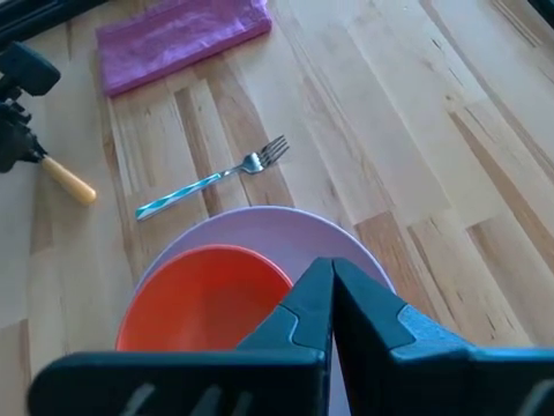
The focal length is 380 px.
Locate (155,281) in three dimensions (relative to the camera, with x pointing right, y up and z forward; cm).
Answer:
(-9.5, -5.7, 29.9)

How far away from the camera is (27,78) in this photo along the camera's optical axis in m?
0.381

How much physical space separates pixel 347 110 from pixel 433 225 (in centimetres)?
15.6

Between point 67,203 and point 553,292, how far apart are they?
1.679ft

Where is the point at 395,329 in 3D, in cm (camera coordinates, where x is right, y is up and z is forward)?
(2.1, -2.1, 6.4)

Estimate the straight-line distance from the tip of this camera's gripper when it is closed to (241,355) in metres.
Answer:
0.074

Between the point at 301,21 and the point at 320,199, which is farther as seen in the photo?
the point at 301,21

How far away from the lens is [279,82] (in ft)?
1.466

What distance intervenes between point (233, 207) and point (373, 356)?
0.343 m

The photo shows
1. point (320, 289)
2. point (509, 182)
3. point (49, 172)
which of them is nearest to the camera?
point (320, 289)

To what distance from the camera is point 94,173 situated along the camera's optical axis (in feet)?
1.535

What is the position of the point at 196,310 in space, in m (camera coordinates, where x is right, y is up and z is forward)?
(-0.071, -0.091, 0.339)

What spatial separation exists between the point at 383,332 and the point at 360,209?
0.309 metres

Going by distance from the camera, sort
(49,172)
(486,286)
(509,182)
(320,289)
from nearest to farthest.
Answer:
1. (320,289)
2. (486,286)
3. (509,182)
4. (49,172)

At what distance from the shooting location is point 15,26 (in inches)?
23.50

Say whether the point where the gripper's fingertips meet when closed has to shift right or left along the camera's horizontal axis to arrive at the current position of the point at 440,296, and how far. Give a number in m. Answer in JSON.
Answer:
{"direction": "right", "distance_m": 0.125}

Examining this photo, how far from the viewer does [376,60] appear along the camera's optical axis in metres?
0.422

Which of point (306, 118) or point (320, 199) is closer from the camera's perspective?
point (320, 199)

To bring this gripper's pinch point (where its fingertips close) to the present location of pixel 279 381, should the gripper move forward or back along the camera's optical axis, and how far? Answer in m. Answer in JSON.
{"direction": "back", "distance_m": 0.072}

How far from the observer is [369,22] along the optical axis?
44.5 centimetres

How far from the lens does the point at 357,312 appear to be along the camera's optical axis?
74 mm

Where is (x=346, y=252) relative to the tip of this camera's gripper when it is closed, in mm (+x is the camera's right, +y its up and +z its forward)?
(46, -21, 227)

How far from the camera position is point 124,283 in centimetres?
40.1

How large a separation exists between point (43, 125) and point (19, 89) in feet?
0.492

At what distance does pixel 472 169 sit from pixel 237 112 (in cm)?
26.4

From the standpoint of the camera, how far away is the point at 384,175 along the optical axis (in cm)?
37.1

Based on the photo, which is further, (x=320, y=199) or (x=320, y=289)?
(x=320, y=199)
